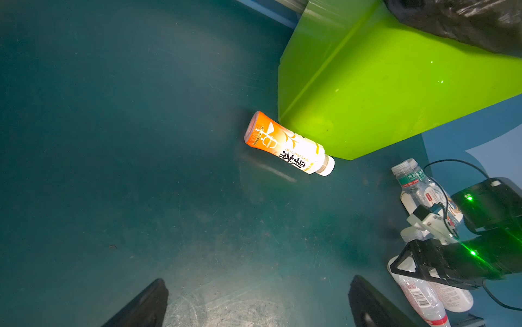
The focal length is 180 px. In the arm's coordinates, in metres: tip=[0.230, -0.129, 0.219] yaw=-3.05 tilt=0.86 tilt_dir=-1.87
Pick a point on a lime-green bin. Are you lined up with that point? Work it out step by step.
Lime-green bin: pixel (376, 81)
Where the gripper would land if lowered vertically: (200, 255)
Error right in the image ≈ 0.182 m
Error up in the image ≈ 0.204 m
Image right, in the arm's axes = (cos(yaw), sin(yaw)) = (cos(-3.05), sin(-3.05)) = (-0.996, -0.091)
Image up, in the arm's axes = (-sin(yaw), cos(yaw)) = (0.091, -0.996)
Move = error right * image right + error up * image up = 0.182 * (-0.996, -0.091) + 0.204 * (0.091, -0.996) = (-0.163, -0.220) m
New position = tip + move = (0.230, -0.129) + (-0.163, -0.220) = (0.067, -0.349) m
Distance to move = sqrt((-0.163)^2 + (-0.220)^2) = 0.274 m
Lined up (within 0.02 m)? 0.274 >= 0.02, so no
